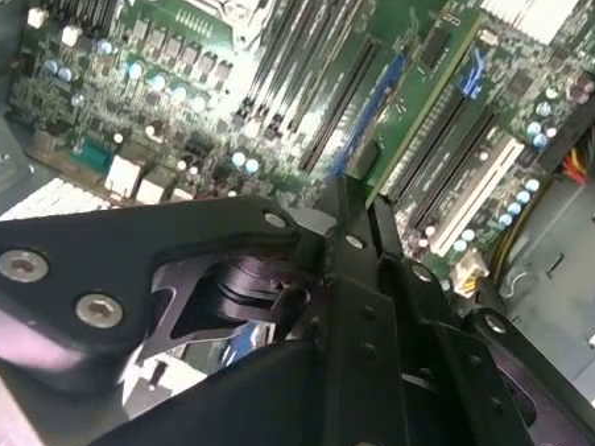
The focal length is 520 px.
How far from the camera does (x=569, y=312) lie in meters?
0.253

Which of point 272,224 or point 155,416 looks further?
point 272,224

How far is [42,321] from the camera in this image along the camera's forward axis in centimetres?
6.7

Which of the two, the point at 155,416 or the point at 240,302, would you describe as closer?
the point at 155,416

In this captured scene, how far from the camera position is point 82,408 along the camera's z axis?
0.069 metres

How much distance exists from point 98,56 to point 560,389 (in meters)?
0.309

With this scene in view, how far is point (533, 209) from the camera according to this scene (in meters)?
0.327

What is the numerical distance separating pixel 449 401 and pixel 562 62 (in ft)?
0.888

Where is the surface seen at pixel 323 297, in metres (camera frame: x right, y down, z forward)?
(0.005, 0.014, 0.097)

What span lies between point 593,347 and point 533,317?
52 millimetres

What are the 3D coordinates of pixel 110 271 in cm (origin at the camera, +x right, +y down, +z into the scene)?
(-2.8, 0.7, 7.9)

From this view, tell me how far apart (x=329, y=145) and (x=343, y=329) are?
0.829ft

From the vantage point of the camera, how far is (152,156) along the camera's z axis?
342mm

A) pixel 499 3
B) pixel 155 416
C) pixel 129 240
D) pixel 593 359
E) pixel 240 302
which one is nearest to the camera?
pixel 155 416

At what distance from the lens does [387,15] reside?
0.292m

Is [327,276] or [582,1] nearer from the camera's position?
[327,276]

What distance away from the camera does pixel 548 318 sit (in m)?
0.268

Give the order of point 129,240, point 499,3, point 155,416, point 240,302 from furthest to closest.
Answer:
point 499,3, point 240,302, point 129,240, point 155,416

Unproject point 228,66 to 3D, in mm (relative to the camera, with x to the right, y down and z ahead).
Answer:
(-40, -92, 311)

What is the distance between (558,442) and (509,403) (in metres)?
0.022

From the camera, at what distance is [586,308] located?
24.4 centimetres

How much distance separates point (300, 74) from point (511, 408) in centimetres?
25.9

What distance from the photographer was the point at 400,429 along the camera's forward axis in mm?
69
